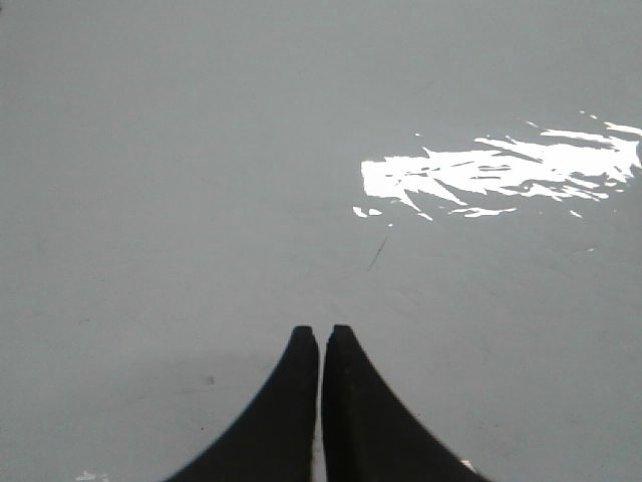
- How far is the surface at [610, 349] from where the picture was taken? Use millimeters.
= 192
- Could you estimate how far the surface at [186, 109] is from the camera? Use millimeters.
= 250
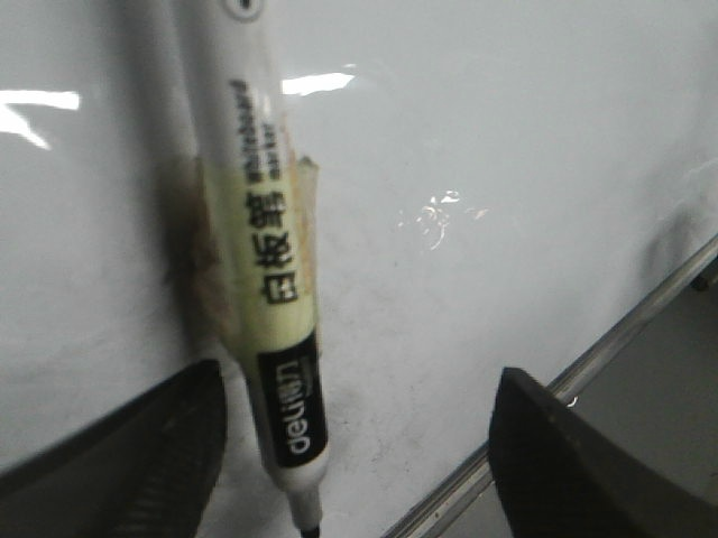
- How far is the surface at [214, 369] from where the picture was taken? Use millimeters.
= 106
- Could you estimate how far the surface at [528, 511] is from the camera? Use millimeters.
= 96
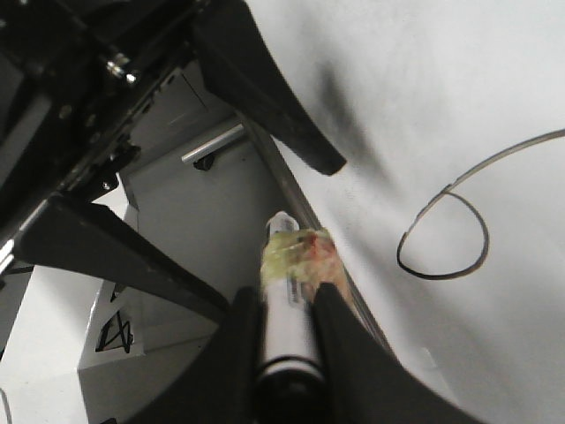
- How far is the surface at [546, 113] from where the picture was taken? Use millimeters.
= 171
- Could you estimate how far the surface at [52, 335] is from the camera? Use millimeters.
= 510
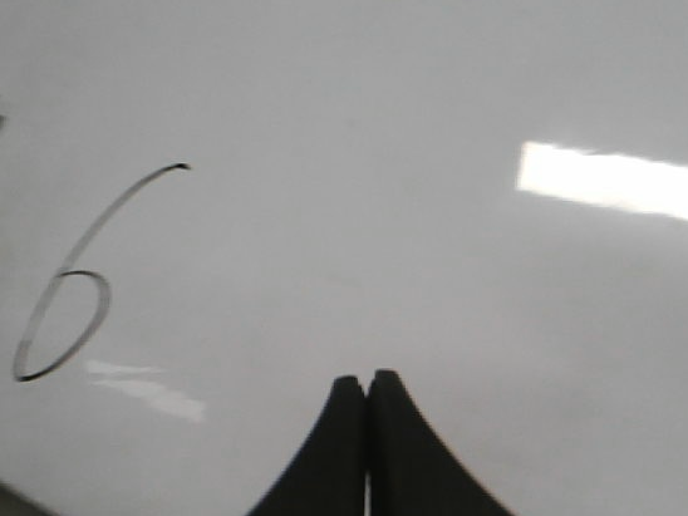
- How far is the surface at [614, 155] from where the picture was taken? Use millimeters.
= 250
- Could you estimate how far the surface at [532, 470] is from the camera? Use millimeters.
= 218
